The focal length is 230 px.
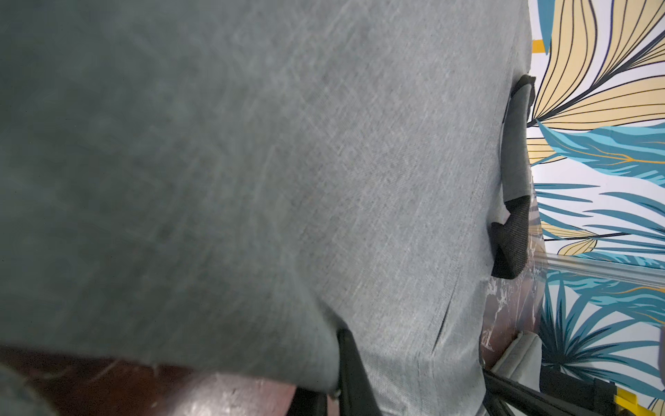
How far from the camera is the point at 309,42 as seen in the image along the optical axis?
0.07 metres

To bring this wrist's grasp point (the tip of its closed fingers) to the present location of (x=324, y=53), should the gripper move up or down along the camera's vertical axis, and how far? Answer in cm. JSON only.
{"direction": "up", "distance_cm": 9.3}

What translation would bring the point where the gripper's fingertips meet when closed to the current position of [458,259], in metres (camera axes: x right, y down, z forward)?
(0.087, -0.017, 0.064)

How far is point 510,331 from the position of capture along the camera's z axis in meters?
0.41

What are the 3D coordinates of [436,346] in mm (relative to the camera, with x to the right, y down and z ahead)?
(69, 85, 153)

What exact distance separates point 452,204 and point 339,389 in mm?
116

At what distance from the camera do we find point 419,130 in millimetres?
106

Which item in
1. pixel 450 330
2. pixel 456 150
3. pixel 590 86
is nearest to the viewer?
pixel 456 150

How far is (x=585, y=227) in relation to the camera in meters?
0.59

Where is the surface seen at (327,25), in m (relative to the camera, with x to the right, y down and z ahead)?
(-0.001, -0.051, 0.069)

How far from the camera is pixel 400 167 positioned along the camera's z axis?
10.0 centimetres

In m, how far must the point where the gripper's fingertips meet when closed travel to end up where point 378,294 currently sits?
0.03

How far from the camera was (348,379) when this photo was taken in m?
0.07

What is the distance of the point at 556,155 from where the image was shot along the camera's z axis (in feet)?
1.52

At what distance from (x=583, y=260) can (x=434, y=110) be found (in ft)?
3.04

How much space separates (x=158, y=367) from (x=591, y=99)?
58.8 centimetres

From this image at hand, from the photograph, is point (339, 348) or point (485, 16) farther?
point (485, 16)

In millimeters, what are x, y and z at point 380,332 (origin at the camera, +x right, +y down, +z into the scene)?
(24, 57, 113)

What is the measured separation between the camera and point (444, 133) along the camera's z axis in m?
0.12

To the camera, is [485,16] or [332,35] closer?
[332,35]

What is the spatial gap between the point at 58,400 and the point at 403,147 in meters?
0.13

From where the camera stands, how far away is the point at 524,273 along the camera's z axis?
472 millimetres

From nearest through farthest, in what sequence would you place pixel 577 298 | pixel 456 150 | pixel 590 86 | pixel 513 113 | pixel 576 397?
pixel 456 150, pixel 513 113, pixel 590 86, pixel 576 397, pixel 577 298

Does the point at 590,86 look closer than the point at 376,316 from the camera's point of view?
No

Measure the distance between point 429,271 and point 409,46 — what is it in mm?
105

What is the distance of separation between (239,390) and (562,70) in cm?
53.5

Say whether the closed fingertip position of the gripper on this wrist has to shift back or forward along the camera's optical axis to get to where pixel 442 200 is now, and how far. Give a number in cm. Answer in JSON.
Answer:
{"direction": "forward", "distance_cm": 3.9}
